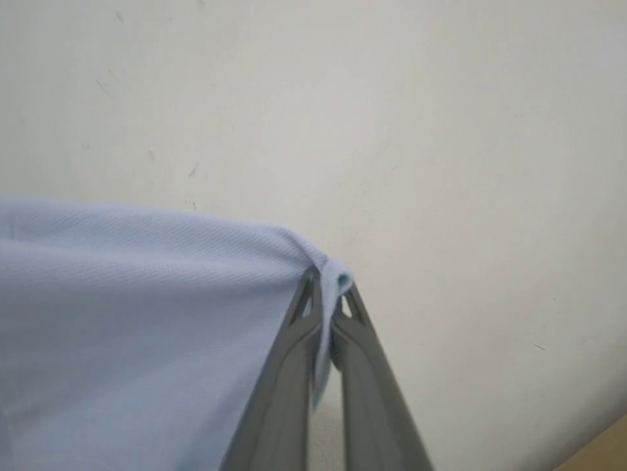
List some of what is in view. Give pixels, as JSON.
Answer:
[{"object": "garment", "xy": [110, 314]}]

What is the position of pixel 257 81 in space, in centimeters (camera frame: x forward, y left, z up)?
(43.8, 7.6, 20.9)

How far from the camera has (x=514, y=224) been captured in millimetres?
483

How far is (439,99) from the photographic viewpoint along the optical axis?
1.411 feet

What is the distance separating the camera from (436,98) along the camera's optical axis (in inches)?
16.92

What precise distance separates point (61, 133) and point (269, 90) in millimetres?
319

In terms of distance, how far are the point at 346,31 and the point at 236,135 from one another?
0.201 metres

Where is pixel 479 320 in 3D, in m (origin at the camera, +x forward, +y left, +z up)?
(0.549, -0.291, -0.149)

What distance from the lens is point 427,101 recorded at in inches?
16.99

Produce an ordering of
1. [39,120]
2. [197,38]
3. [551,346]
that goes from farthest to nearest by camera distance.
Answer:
[551,346], [39,120], [197,38]

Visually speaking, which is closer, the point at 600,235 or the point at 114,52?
the point at 114,52

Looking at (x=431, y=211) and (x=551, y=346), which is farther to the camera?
(x=551, y=346)

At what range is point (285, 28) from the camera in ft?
1.355

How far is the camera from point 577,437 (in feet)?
2.146

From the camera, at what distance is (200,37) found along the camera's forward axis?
1.389ft

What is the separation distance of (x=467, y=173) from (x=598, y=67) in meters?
0.206

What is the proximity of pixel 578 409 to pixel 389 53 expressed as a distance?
785 mm

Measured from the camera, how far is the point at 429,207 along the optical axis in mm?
482
